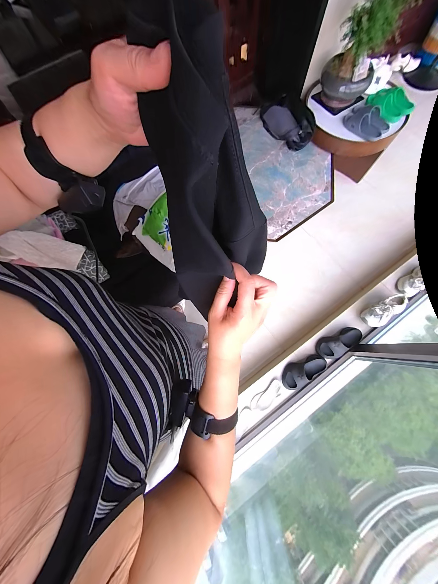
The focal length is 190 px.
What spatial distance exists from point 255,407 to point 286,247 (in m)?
1.102

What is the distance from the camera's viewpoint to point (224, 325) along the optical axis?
260mm

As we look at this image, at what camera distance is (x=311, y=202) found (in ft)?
4.321

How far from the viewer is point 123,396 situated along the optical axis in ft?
0.653

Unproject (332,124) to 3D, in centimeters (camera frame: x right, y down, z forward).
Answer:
(79.1, -116.4, 134.8)

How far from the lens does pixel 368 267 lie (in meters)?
1.552

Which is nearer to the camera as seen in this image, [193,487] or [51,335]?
[51,335]

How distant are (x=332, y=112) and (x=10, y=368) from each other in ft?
6.755

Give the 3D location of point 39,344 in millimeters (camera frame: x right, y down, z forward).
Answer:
(-163, 47, 175)

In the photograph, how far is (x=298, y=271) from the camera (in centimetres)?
148.4

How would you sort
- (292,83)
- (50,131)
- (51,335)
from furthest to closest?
(292,83)
(50,131)
(51,335)

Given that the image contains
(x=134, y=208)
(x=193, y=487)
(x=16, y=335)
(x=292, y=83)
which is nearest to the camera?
(x=16, y=335)

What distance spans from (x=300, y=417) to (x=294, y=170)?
63.67 inches

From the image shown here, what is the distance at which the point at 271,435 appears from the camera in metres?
1.048

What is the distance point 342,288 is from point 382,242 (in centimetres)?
61.2

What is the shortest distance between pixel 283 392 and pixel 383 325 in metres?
0.714

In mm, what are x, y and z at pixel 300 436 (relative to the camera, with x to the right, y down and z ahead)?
(449, 794, 1065)

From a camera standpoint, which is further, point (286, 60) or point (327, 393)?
point (286, 60)

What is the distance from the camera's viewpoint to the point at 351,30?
3.544 feet

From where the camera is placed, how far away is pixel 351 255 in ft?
5.126

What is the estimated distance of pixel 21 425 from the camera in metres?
0.134

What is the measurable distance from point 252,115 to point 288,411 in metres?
2.105
